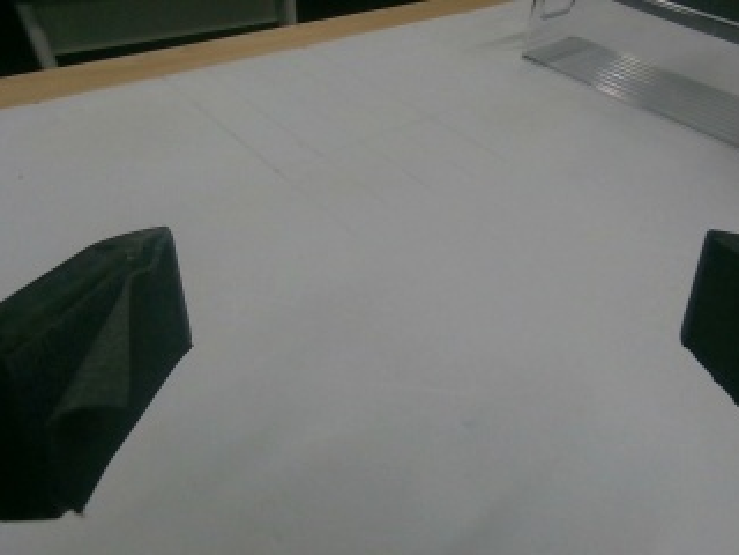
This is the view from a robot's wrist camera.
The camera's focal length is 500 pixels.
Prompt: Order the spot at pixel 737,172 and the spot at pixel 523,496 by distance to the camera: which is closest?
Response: spot at pixel 523,496

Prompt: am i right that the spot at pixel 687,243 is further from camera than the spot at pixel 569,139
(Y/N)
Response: N

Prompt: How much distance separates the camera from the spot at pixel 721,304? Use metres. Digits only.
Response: 0.079

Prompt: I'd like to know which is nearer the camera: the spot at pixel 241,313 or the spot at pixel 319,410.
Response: spot at pixel 319,410

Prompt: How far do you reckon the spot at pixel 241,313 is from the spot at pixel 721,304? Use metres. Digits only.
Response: 0.177

